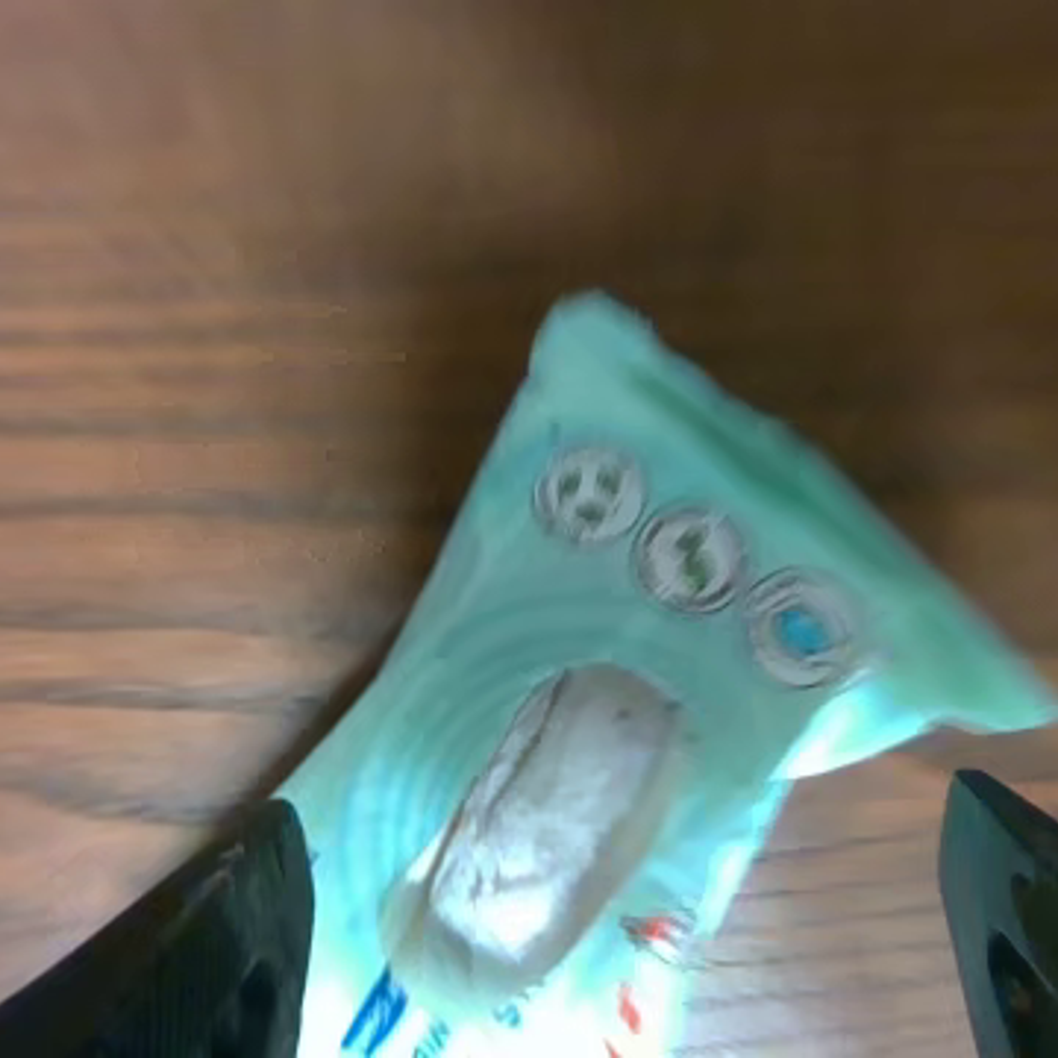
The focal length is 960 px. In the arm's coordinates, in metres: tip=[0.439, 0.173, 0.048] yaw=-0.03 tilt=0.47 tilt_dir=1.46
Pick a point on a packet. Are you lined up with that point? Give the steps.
Packet: pixel (686, 633)
Spot straight below the gripper: (592, 799)
Offset right in the picture: about 0.012 m
Offset up in the picture: about 0.021 m
Picture right, in the arm's axes = (cos(yaw), sin(yaw)) = (cos(-0.03), sin(-0.03)) = (1.000, -0.030)
Picture up, in the arm's axes = (-sin(yaw), cos(yaw)) = (0.030, 1.000)
Move = offset right * picture right + offset up * picture up = 0.012 * (1.000, -0.030) + 0.021 * (0.030, 1.000) = (0.013, 0.021) m
Goal = tip + move = (0.439, 0.173) + (0.013, 0.021) = (0.452, 0.194) m
Distance to move = sqrt(0.013^2 + 0.021^2) = 0.025 m
Lined up (within 0.02 m)? 0.025 >= 0.02, so no
